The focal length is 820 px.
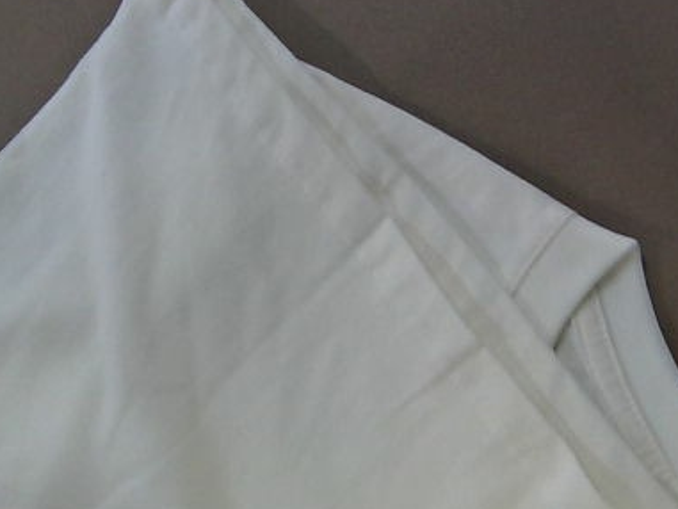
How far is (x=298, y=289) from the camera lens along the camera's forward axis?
0.285 meters

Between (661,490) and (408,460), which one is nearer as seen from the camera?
(661,490)

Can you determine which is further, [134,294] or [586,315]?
[134,294]

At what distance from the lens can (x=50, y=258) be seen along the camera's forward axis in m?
0.319

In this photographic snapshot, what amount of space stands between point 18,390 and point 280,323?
0.113 meters

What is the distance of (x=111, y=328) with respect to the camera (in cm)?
31.1

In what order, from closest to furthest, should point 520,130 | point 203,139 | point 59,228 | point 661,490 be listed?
point 661,490 < point 520,130 < point 203,139 < point 59,228

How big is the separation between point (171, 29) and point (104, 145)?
0.049 m

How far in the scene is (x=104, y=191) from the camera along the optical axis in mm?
307

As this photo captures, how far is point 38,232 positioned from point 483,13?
0.183 metres

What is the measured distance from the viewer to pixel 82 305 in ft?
1.035

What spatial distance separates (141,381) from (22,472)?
63mm

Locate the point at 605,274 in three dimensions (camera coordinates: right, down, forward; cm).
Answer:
(8.4, 0.7, 25.3)

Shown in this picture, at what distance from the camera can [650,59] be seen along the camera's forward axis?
253mm

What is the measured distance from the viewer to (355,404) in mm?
281

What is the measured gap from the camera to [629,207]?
25.5 centimetres

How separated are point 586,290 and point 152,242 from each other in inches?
6.03

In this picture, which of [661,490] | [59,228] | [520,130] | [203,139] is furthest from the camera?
[59,228]

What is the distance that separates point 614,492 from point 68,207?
0.708 ft

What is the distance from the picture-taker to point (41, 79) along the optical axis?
1.069 ft

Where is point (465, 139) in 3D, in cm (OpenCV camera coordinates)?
(4.2, -3.9, 27.3)

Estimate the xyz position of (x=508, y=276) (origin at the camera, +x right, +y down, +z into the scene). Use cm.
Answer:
(5.4, 0.7, 26.1)

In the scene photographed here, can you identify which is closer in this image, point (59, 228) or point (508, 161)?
point (508, 161)
